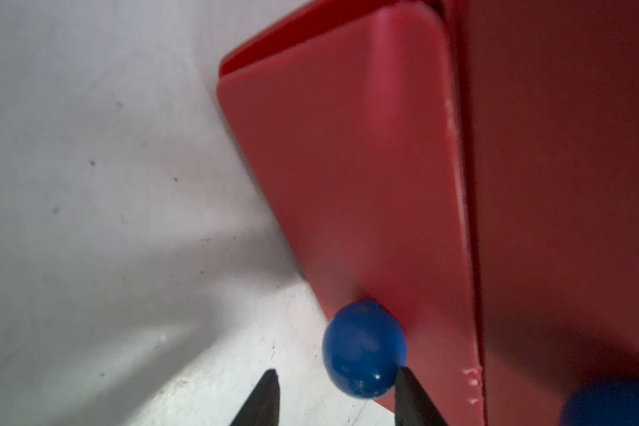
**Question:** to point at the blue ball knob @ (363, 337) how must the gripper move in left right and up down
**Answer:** 14 mm to the right, 11 mm up

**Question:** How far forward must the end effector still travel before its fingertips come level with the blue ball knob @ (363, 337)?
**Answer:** 6 mm

